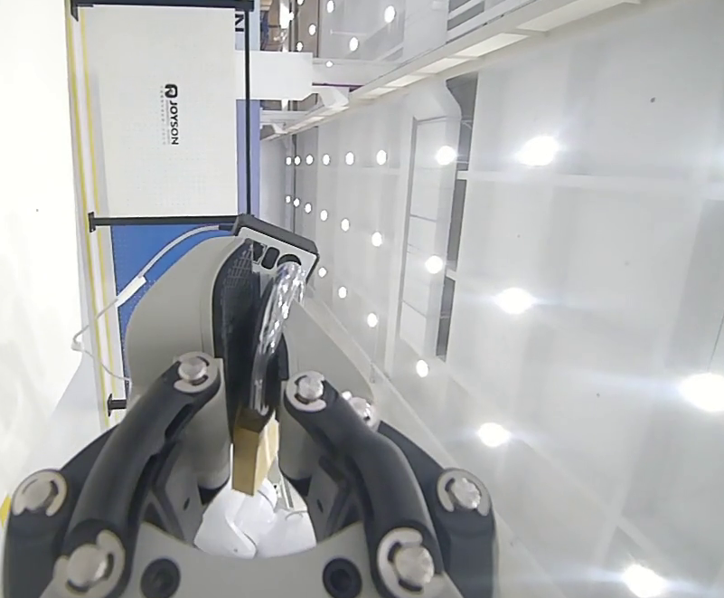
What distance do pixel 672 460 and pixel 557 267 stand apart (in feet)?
5.517

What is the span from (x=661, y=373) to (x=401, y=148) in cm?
379.5

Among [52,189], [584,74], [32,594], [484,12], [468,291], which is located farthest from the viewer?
[468,291]

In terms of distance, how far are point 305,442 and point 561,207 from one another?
4.462 metres

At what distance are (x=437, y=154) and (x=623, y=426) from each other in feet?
10.896

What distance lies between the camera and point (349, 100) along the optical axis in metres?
6.072

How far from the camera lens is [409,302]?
610.0 cm

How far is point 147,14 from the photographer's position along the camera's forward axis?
2431mm

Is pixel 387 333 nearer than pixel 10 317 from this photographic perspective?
No

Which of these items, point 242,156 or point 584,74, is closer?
point 242,156

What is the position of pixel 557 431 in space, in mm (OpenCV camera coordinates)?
(1746, 1204, 4378)

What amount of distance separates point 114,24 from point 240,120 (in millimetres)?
1010

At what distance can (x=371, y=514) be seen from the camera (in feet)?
0.225

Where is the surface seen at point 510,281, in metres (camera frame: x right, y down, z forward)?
(1.440, -0.175, 4.668)

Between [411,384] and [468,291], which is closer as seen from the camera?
[468,291]

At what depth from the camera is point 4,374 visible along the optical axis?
369mm

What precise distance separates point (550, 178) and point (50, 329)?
14.313 ft

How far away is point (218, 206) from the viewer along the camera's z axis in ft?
9.519

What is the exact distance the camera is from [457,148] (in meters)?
5.111

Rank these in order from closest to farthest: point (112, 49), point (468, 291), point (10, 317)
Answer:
1. point (10, 317)
2. point (112, 49)
3. point (468, 291)

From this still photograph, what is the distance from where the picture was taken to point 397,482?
0.073 metres

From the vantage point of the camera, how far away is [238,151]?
2.843 m

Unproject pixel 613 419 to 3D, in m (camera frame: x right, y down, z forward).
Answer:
(1.998, 0.965, 3.938)
